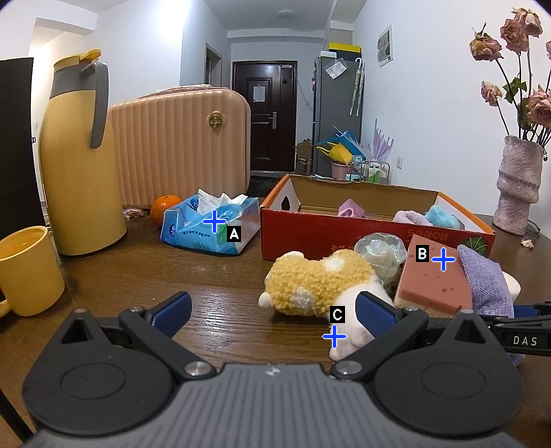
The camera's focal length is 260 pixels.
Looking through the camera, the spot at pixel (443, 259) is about 217 mm away.
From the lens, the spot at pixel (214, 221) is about 347 mm away.
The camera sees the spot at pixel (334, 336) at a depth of 185 mm.
